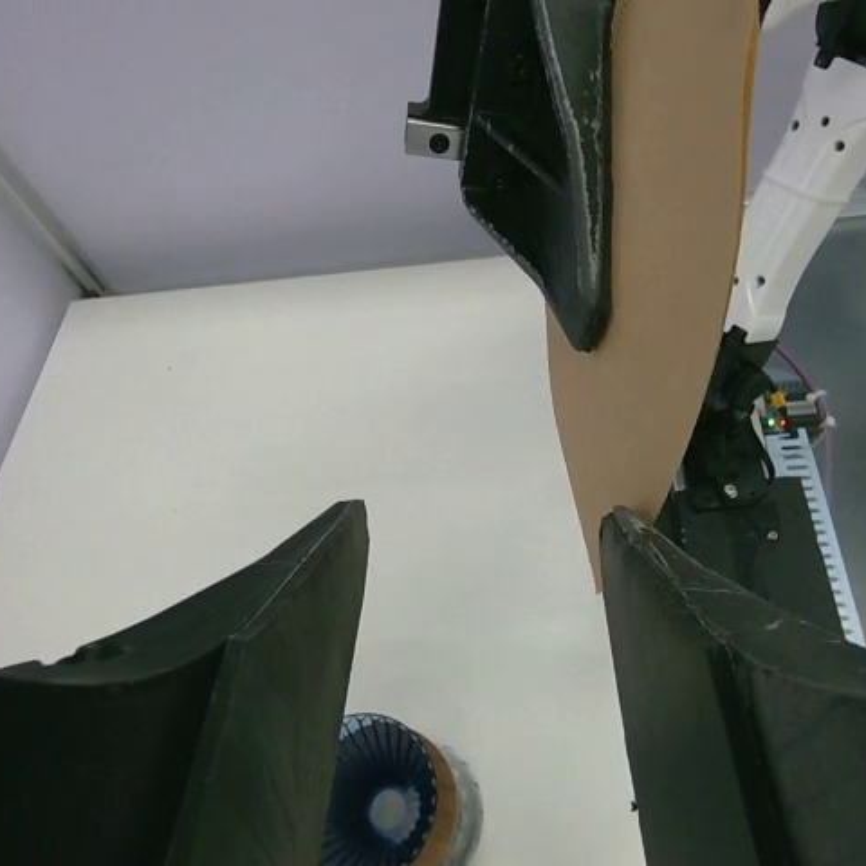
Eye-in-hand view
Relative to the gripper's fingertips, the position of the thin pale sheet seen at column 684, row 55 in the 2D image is higher.
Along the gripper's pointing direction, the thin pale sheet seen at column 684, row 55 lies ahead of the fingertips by 1.6 inches.
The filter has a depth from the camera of 18.5 inches.
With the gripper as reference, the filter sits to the left.
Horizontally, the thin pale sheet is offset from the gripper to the right.
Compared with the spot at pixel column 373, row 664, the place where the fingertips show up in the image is higher.
